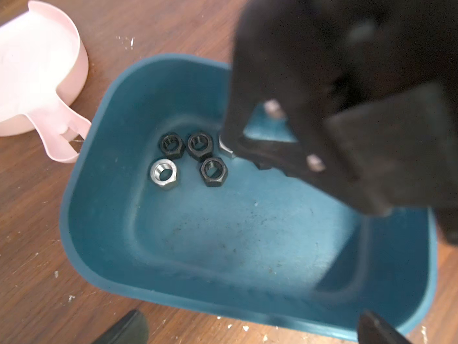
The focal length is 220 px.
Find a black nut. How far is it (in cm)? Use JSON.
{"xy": [200, 143], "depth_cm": 21.8}
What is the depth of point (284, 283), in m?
0.20
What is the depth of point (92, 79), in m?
0.24
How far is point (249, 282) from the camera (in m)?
0.20
